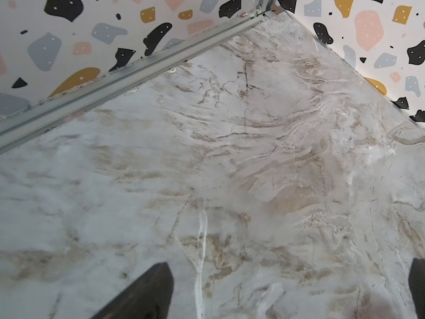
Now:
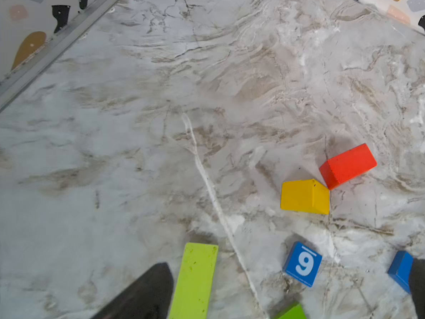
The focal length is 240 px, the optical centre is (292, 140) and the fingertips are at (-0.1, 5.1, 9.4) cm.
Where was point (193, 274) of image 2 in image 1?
out of view
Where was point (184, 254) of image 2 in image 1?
out of view
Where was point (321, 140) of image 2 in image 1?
[353, 294]
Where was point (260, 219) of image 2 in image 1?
out of view
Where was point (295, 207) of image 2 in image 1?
out of view
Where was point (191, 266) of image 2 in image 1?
out of view
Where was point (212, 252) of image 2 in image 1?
out of view
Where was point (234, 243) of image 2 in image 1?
out of view
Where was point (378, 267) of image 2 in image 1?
out of view
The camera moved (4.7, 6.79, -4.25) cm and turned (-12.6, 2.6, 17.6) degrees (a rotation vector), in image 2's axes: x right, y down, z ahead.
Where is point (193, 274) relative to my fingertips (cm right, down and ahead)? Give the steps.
In image 1: out of view, so can't triangulate
Depth ≈ 21.8 cm
Right of the camera ≈ -9.0 cm
Down from the camera ≈ 11.3 cm
Offset = (right, down, depth) - fingertips = (-9.0, 11.3, 21.8) - (-0.1, 5.1, 9.4) = (-8.9, 6.2, 12.4) cm
Would closing now pinch that exact spot? no
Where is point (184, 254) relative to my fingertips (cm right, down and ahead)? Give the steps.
In image 1: out of view, so can't triangulate
Depth ≈ 22.2 cm
Right of the camera ≈ -10.0 cm
Down from the camera ≈ 9.8 cm
Offset = (right, down, depth) - fingertips = (-10.0, 9.8, 22.2) - (-0.1, 5.1, 9.4) = (-9.9, 4.7, 12.8) cm
Would closing now pinch that exact spot? no
